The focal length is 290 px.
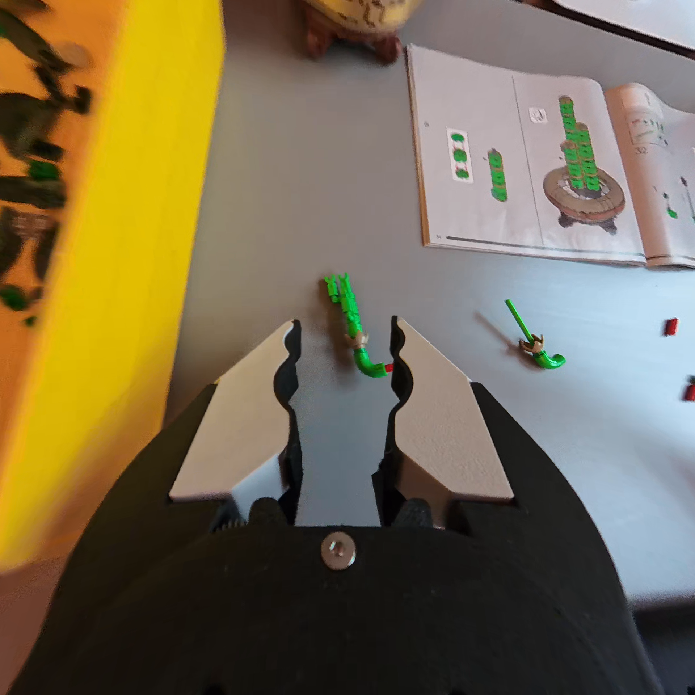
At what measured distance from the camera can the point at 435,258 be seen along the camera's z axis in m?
0.203

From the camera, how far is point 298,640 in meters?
0.041

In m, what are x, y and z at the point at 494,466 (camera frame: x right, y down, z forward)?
(0.034, 0.028, 0.068)

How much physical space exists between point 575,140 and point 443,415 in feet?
1.012

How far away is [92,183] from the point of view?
6.9 centimetres

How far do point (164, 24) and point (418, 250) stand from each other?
158 millimetres

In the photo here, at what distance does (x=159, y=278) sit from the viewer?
0.121 metres

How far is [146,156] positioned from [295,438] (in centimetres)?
10.4

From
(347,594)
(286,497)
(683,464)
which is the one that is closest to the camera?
(347,594)

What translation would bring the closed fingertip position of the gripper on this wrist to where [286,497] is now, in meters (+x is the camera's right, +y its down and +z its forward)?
(-0.032, 0.093, 0.001)

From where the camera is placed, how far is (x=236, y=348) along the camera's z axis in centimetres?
16.5

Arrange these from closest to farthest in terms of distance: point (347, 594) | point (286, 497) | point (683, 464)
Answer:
point (347, 594)
point (286, 497)
point (683, 464)

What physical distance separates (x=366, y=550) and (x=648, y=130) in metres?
0.409

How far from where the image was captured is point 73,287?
0.067m

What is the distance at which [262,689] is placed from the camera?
3.7 cm

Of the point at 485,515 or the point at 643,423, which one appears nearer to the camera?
the point at 485,515

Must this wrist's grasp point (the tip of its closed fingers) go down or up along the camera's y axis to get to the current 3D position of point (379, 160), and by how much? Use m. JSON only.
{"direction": "up", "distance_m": 0.121}

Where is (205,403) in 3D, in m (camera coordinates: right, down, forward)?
(-0.042, 0.016, 0.086)

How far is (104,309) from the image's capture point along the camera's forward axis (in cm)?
8.1

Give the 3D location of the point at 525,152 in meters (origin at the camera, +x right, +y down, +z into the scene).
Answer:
(0.146, -0.160, 0.240)

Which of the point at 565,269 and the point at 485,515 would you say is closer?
the point at 485,515

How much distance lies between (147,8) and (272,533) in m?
0.147

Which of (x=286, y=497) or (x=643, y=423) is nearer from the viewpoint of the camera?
(x=286, y=497)

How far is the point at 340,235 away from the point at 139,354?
0.442ft

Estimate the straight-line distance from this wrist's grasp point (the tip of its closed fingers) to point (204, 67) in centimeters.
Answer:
15.3

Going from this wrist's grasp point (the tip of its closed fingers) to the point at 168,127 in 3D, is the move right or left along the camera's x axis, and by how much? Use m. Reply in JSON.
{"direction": "left", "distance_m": 0.070}

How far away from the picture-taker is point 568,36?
285 mm
